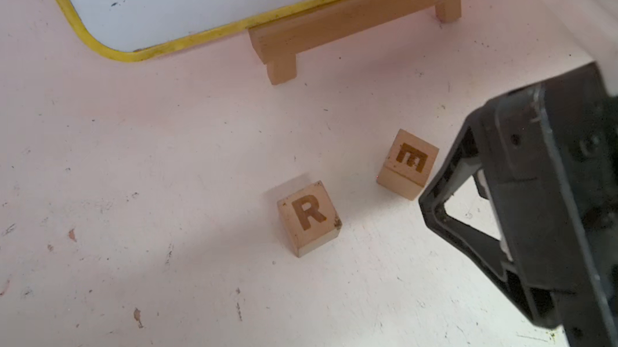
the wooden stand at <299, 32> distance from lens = 24 cm
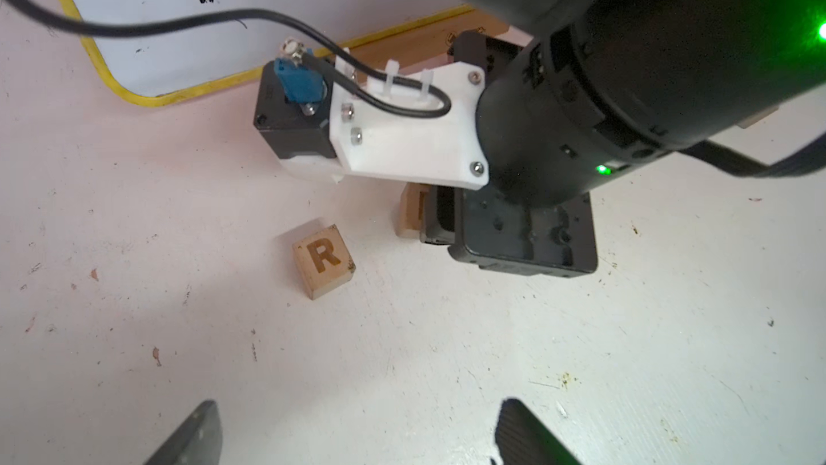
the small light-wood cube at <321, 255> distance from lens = 23 cm
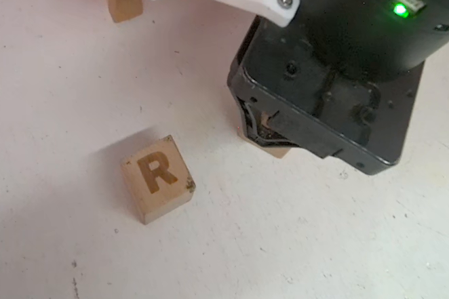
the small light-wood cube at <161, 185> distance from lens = 23 cm
